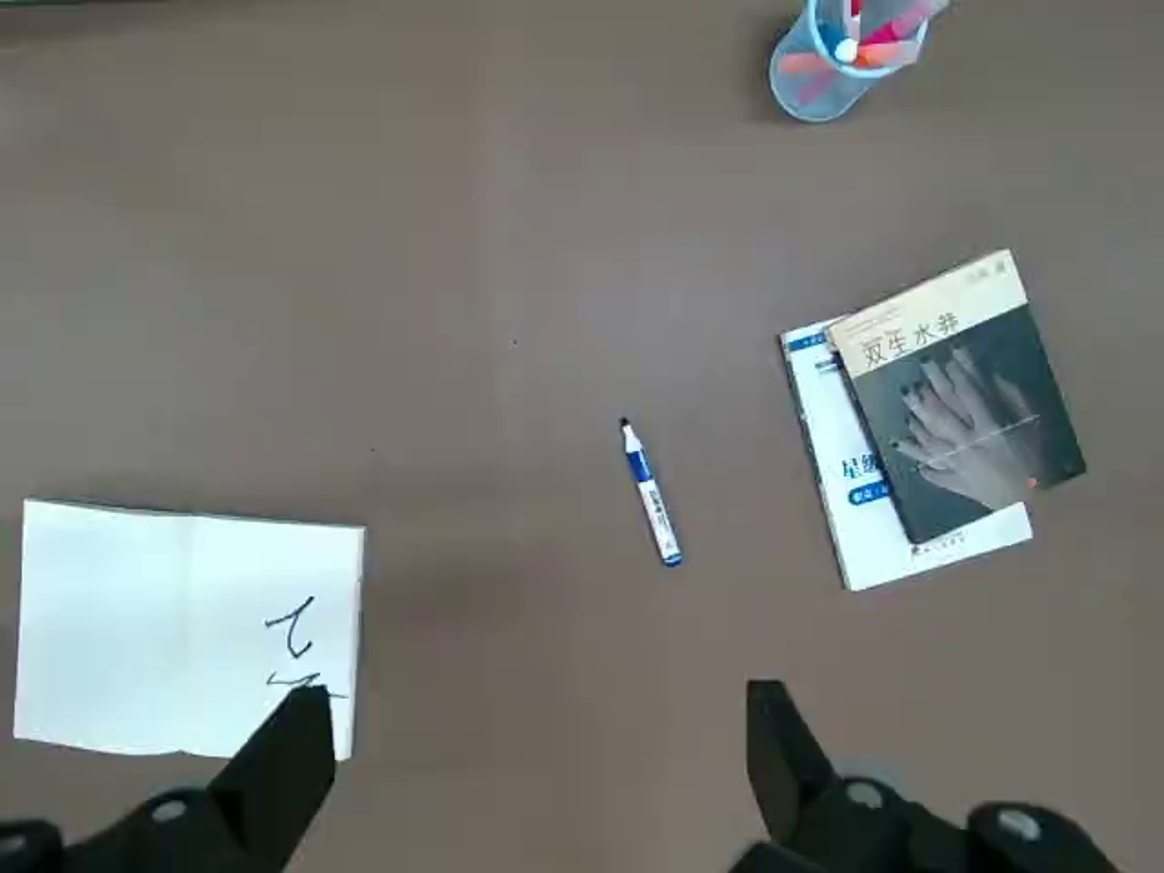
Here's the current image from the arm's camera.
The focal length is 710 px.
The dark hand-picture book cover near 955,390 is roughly 165 millimeters across.
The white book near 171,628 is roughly 206 millimeters across.
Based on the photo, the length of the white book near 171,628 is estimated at 290 millimeters.
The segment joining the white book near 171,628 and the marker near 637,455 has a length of 431 millimeters.
